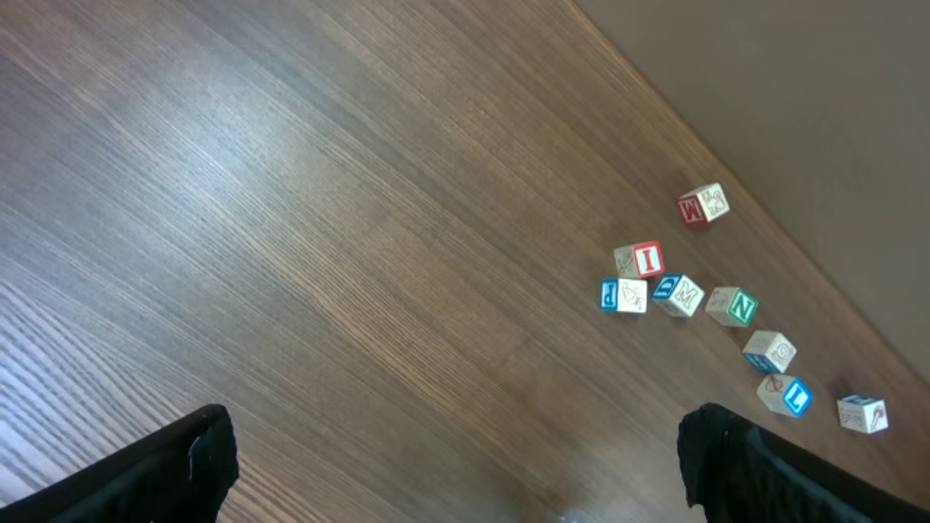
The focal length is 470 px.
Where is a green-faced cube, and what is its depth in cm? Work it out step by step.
Pixel: (731, 307)
Edges: (722, 325), (740, 290)
Apparent size = √((740 − 722)² + (325 − 290)²) = 39 px
Actual size ≈ 4.1 cm
Depth = focal length × actual size / apparent size = 470 × 4.1 / 39 = 49.4 cm
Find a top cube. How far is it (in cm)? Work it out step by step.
Pixel: (702, 204)
Edges: (696, 190), (710, 222)
Apparent size = √((710 − 696)² + (222 − 190)²) = 35 px
Actual size ≈ 3.4 cm
Depth = focal length × actual size / apparent size = 470 × 3.4 / 35 = 45.7 cm
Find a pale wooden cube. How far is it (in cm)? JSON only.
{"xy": [863, 413], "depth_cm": 49.7}
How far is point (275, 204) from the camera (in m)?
0.384
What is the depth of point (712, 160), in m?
0.506
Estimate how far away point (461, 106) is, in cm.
43.4
